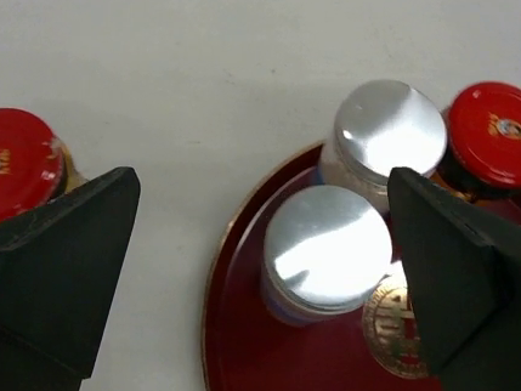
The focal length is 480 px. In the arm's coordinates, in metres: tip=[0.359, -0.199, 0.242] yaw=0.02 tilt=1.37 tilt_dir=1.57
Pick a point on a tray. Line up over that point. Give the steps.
Tray: pixel (231, 338)
Going straight down, the gripper lands at: (235, 289)
Offset right in the picture ≈ -0.002 m
Offset up in the picture ≈ -0.033 m
Picture right, in the arm's axes = (cos(yaw), sin(yaw)) = (cos(0.02), sin(0.02)) = (1.000, 0.020)
Picture up, in the arm's axes = (-sin(yaw), cos(yaw)) = (-0.020, 1.000)
Move = offset right × picture right + offset up × picture up = -0.002 × (1.000, 0.020) + (-0.033) × (-0.020, 1.000) = (-0.001, -0.033) m
New position = tip + move = (0.359, -0.199) + (-0.001, -0.033) = (0.358, -0.232) m
Distance to move = √((-0.001)² + (-0.033)²) = 0.033 m
Already lined up (within 0.02 m)? 0.033 ≥ 0.02, so no
